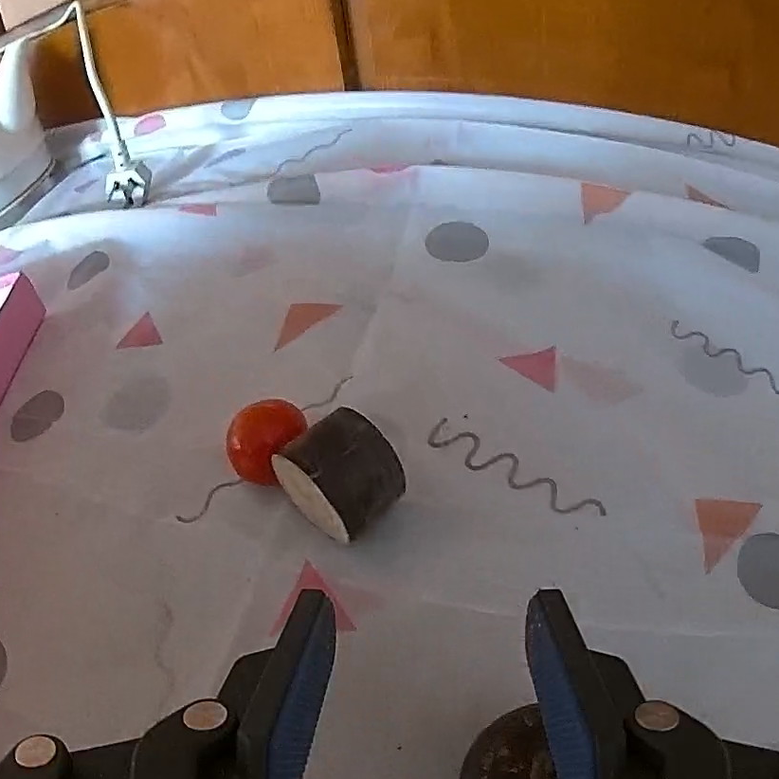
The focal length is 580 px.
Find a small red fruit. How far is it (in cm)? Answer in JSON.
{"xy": [264, 426], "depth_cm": 18.6}
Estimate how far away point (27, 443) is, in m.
0.216
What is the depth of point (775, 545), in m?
0.172
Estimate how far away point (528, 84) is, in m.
0.339
